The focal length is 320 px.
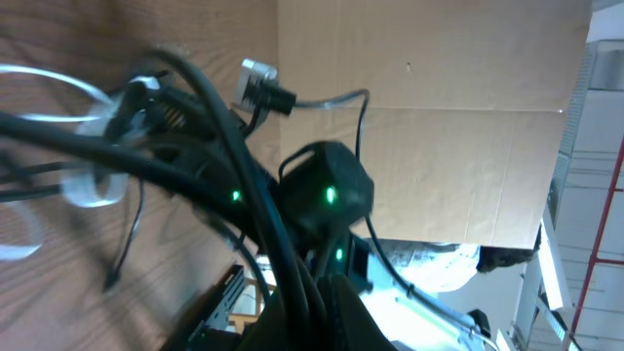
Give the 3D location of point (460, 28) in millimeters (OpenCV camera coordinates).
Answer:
(381, -384, 820)

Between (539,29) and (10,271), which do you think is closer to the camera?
(10,271)

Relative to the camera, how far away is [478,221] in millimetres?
956

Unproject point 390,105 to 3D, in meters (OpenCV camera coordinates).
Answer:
(0.217, -0.200, 0.903)

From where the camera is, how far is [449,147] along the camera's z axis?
908 mm

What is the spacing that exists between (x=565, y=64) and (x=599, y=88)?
2830mm

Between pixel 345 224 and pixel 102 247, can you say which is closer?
pixel 345 224

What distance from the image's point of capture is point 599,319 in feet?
10.384

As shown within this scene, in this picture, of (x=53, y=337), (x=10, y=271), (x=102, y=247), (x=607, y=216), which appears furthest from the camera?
(x=607, y=216)

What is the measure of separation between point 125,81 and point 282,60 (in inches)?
24.17

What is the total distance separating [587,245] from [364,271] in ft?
12.610

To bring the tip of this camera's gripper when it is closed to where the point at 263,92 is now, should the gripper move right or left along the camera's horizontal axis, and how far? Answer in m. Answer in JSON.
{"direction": "left", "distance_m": 0.040}

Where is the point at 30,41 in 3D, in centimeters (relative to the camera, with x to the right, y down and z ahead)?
(-23.7, -11.2, 26.1)

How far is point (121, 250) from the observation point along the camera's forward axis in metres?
0.373

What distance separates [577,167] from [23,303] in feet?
12.614

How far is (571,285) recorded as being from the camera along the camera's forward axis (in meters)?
3.136

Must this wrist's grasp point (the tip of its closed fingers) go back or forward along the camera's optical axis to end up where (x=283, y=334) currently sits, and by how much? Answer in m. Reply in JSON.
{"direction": "back", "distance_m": 0.038}

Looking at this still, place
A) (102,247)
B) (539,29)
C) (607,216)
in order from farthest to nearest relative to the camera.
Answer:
(607,216), (539,29), (102,247)

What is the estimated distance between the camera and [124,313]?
383 millimetres

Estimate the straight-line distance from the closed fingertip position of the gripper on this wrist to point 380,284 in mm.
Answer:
249

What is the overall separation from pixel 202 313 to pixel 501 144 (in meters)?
0.860

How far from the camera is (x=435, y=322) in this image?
0.337 meters

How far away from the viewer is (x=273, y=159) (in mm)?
930

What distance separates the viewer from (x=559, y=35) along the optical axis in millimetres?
785

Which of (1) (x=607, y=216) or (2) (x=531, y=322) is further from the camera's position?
(2) (x=531, y=322)

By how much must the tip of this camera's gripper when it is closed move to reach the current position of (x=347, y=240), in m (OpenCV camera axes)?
(0.035, 0.032, 0.229)

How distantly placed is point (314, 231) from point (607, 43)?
12.366 feet
